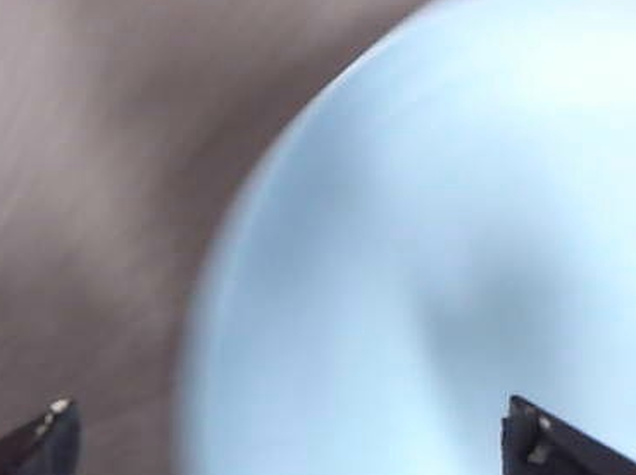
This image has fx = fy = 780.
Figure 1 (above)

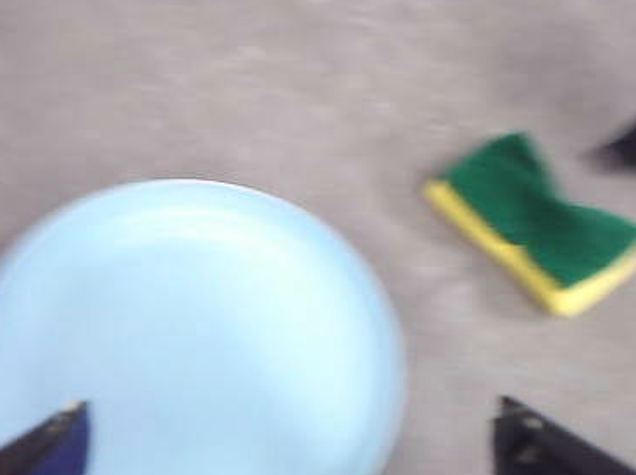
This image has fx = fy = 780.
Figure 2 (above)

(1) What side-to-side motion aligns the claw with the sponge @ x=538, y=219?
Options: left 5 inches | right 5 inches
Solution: right 5 inches
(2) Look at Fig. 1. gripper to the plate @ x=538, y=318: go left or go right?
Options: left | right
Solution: right
